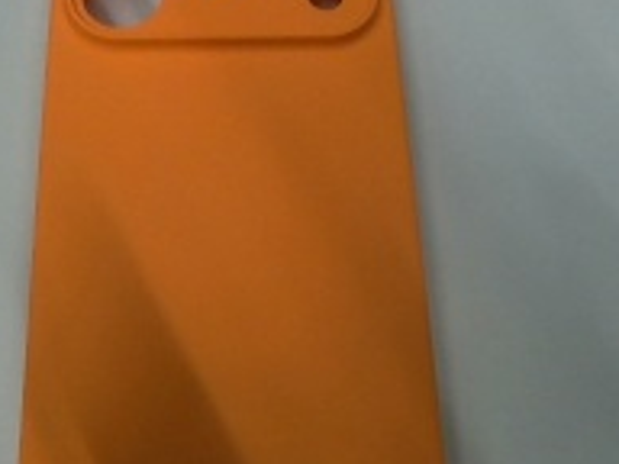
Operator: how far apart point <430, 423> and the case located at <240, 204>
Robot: 52 millimeters
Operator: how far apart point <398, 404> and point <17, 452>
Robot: 71 millimeters
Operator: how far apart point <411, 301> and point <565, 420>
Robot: 39 millimeters
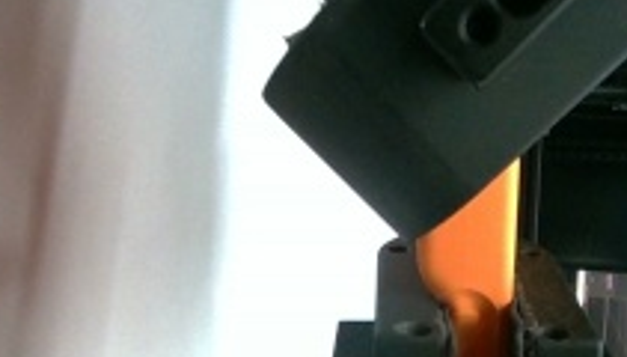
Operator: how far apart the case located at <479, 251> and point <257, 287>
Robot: 168 millimeters
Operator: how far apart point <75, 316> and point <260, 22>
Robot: 126 millimeters
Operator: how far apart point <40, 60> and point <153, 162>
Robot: 43 millimeters
